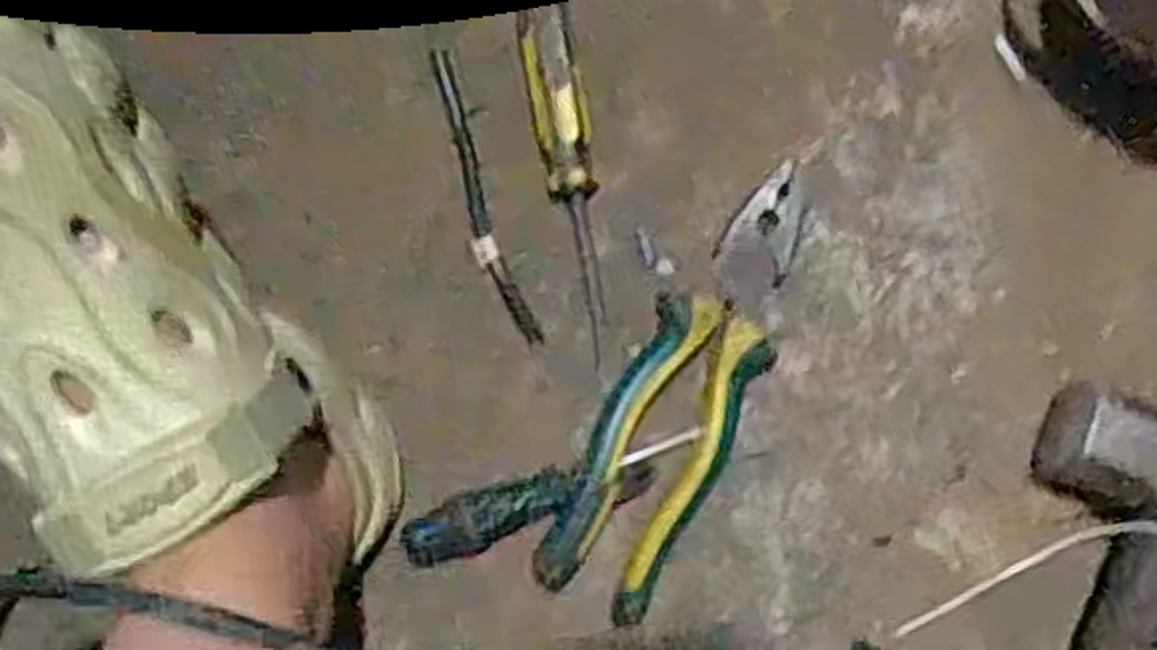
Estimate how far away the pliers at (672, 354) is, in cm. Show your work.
Opposite edges: (780, 164), (572, 576)
Actual size across the view ≈ 18.8 cm
Size in the image = √((780 - 572)² + (576 - 164)²) = 462 px
Focal length ≈ 1170 px
Depth = focal length · actual size / size in the image = 1170 · 18.8 / 462 = 47.6 cm
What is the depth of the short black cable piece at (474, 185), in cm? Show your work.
Opposite edges: (431, 48), (530, 344)
Actual size across the view ≈ 13.1 cm
Size in the image = √((530 - 431)² + (344 - 48)²) = 312 px
Depth = focal length · actual size / size in the image = 1170 · 13.1 / 312 = 49.1 cm
